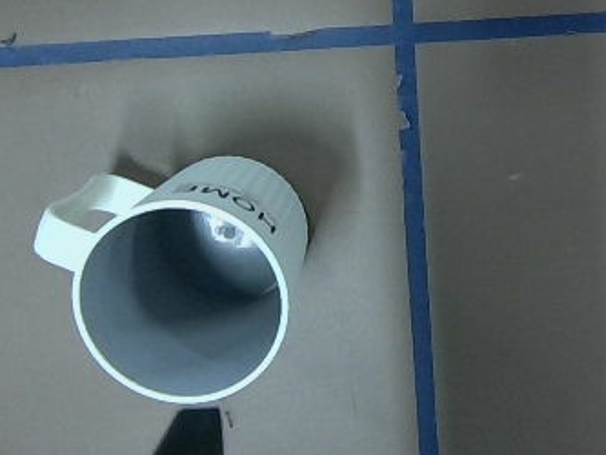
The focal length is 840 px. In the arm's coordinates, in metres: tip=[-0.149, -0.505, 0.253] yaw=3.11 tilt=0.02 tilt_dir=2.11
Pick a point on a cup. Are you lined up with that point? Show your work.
Cup: pixel (182, 279)
Spot straight below the gripper: (432, 175)
Error right in the image ≈ -0.124 m
Error up in the image ≈ -0.048 m
Image right, in the arm's axes = (cos(yaw), sin(yaw)) = (cos(3.11), sin(3.11)) = (-1.000, 0.032)
Image up, in the arm's axes = (-sin(yaw), cos(yaw)) = (-0.032, -1.000)
Move = error right × image right + error up × image up = -0.124 × (-1.000, 0.032) + (-0.048) × (-0.032, -1.000) = (0.126, 0.044) m
Goal = tip + move = (-0.149, -0.505) + (0.126, 0.044) = (-0.023, -0.461) m
Distance to move = √(0.126² + 0.044²) = 0.133 m
Lined up (within 0.02 m)? 0.133 ≥ 0.02, so no
